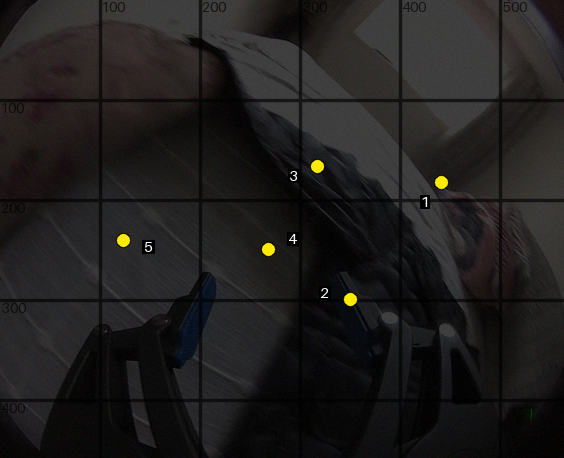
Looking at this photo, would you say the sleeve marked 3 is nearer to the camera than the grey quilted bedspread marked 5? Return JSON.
{"answer": false}
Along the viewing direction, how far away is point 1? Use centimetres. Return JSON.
{"answer_cm": 186.8}
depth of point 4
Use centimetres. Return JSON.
{"answer_cm": 22.5}
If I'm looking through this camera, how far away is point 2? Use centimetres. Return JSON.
{"answer_cm": 8.6}
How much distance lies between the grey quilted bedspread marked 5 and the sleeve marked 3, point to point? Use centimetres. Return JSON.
{"answer_cm": 24.3}
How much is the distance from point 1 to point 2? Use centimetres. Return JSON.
{"answer_cm": 263.3}
